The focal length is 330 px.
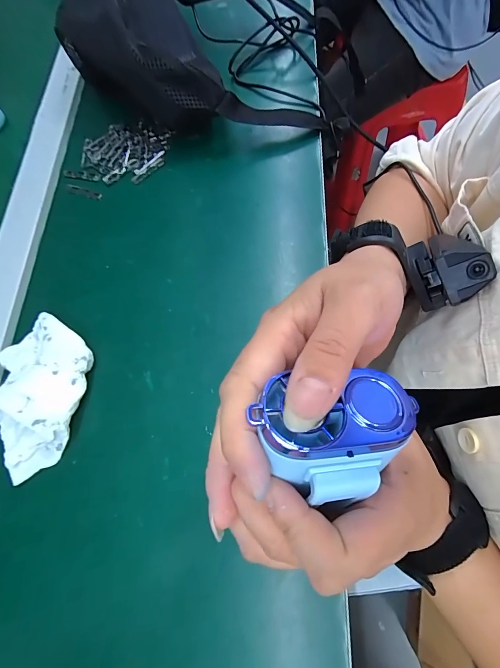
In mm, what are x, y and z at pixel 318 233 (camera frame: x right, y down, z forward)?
(72, -103, 319)

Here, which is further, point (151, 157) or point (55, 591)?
point (151, 157)

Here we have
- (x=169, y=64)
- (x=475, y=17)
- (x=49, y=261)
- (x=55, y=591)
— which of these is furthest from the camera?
(x=475, y=17)

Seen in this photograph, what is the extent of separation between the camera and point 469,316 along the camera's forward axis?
18.2 cm

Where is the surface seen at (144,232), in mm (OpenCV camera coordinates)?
(-103, -105, 353)

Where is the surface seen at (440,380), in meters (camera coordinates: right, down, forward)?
(0.129, 0.031, 0.200)

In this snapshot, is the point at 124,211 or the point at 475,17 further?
the point at 475,17

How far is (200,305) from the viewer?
0.315 metres

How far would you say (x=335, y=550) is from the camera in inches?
4.56

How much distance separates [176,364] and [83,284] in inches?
5.05

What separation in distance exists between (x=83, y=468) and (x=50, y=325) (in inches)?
5.02

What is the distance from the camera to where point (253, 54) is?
1.334 ft

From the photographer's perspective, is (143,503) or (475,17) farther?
(475,17)

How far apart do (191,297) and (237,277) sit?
1.88 inches

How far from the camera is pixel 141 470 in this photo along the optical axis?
279mm

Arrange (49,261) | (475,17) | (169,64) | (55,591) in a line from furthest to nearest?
(475,17)
(49,261)
(169,64)
(55,591)

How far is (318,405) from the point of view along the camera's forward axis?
0.395 ft

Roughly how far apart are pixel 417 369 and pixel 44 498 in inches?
12.09

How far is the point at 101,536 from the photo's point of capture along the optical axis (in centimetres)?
26.8

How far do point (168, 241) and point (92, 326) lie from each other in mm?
109

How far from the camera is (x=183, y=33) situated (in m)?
0.396

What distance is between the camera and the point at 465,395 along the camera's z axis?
0.617ft

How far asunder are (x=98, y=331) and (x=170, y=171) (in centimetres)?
19.4
